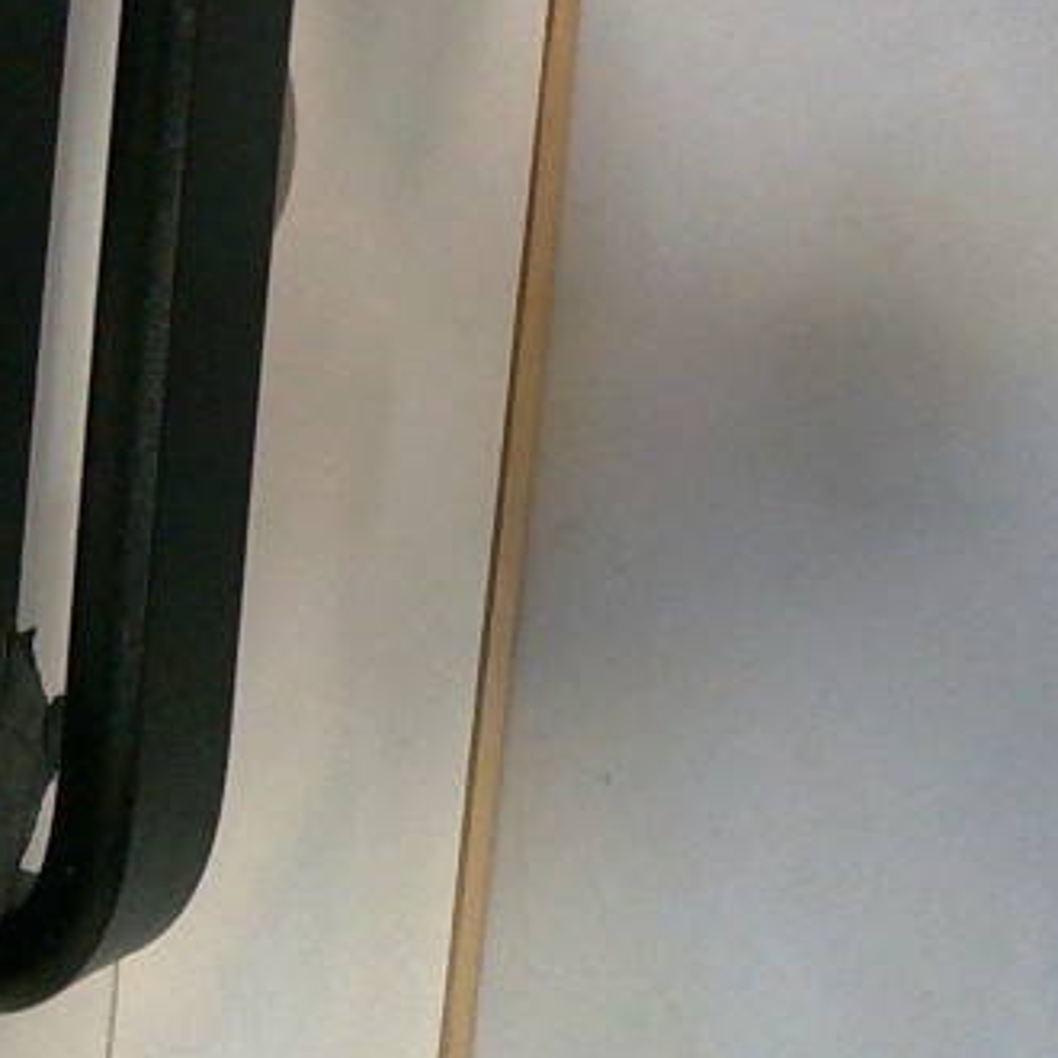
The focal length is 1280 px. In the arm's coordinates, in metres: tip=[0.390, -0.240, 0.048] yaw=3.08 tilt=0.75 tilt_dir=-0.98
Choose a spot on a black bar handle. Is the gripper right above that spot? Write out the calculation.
Black bar handle: pixel (181, 299)
Going straight down, the gripper lands at: (893, 594)
Error right in the image ≈ -0.019 m
Error up in the image ≈ 0.027 m
Image right, in the arm's axes = (cos(yaw), sin(yaw)) = (cos(3.08), sin(3.08)) = (-0.998, 0.062)
Image up, in the arm's axes = (-sin(yaw), cos(yaw)) = (-0.062, -0.998)
Move = error right × image right + error up × image up = -0.019 × (-0.998, 0.062) + 0.027 × (-0.062, -0.998) = (0.017, -0.028) m
Target = tip + move = (0.390, -0.240) + (0.017, -0.028) = (0.407, -0.268) m
Distance to move = √(0.017² + (-0.028)²) = 0.033 m
Lined up (within 0.02 m)? 0.033 ≥ 0.02, so no
